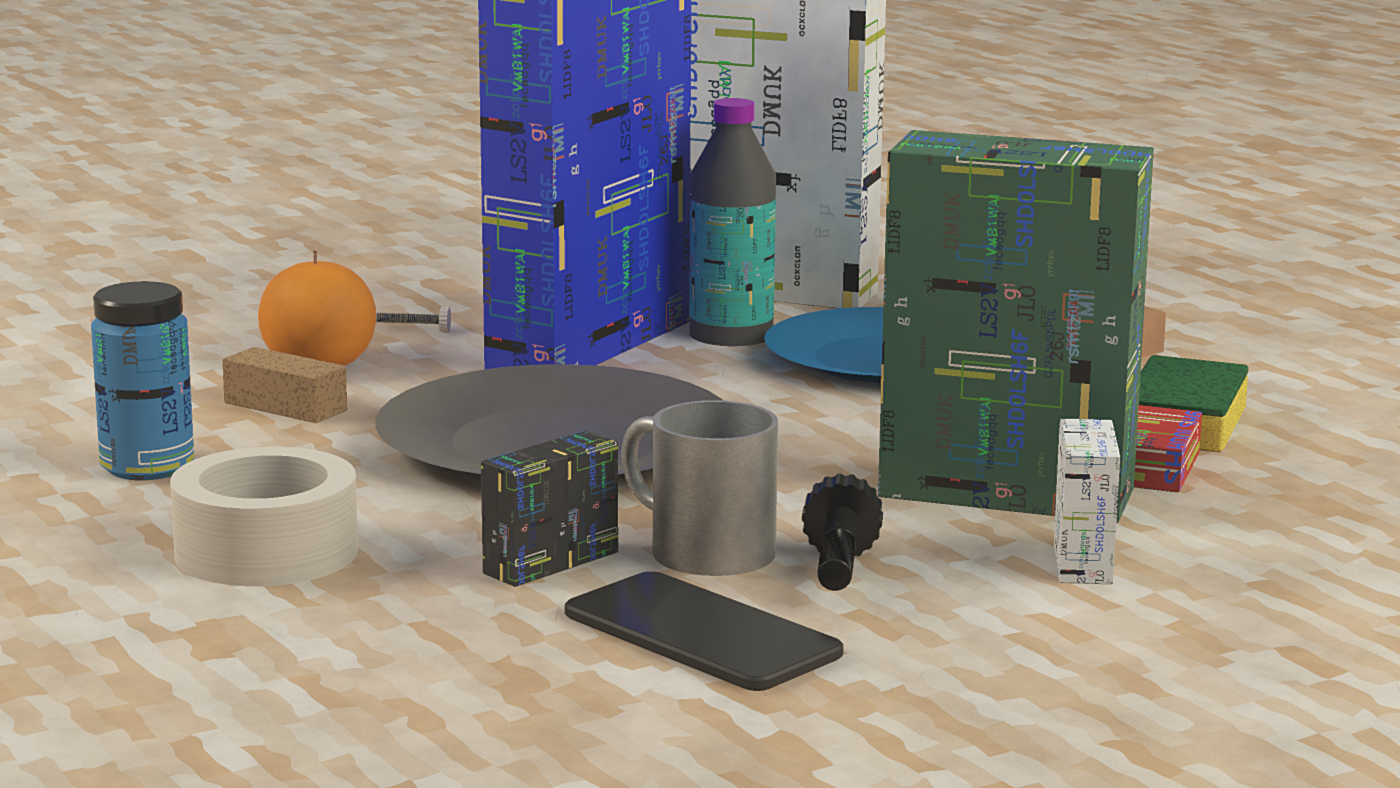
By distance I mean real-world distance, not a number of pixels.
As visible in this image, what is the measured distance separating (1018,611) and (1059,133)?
4.103 feet

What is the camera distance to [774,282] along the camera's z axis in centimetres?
217.6

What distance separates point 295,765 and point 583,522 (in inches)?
12.04

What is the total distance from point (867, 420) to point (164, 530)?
492mm

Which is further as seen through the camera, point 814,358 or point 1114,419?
point 814,358

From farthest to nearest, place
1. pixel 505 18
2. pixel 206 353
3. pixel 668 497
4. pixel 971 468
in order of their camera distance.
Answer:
pixel 206 353, pixel 505 18, pixel 971 468, pixel 668 497

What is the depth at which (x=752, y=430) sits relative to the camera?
166.9 cm

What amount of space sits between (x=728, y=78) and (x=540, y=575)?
633 millimetres

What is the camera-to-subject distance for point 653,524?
5.426 feet

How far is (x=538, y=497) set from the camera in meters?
1.608

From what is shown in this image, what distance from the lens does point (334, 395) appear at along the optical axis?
6.238 feet

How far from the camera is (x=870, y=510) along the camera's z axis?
164.7cm

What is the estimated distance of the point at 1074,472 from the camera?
1.603m

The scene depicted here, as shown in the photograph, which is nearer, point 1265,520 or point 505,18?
point 1265,520

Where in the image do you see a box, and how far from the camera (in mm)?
(1086,501), 1607 mm

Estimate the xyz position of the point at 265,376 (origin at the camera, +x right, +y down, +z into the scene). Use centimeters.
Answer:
(-29.7, -1.2, 190.3)

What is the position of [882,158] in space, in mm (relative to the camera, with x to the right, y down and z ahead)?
(174, -224, 2652)

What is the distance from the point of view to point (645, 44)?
2004 millimetres
